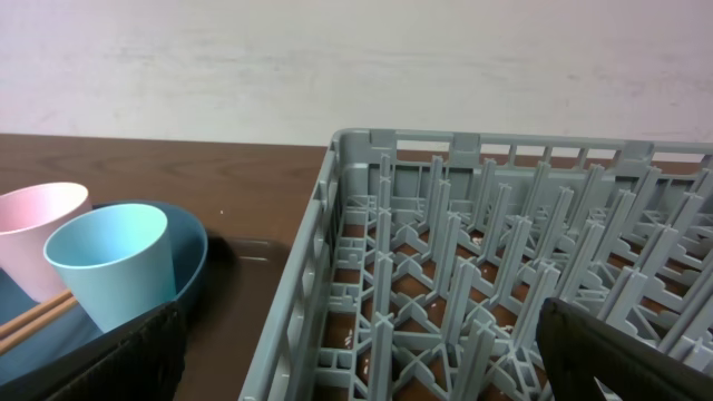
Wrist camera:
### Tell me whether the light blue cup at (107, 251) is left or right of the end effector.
Left

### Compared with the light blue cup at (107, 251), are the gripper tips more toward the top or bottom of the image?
Bottom

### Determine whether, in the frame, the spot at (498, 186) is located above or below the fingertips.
Above

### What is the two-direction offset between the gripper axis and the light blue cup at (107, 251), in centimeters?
Left: 19.5 cm, down: 8.4 cm

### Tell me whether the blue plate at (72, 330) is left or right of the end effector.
Left

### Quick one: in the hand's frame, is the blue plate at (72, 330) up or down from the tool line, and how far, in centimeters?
Down: 14.1 cm

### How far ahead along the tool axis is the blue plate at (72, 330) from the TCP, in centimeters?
14.1 cm

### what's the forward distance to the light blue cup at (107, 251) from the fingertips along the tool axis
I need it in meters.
0.167 m

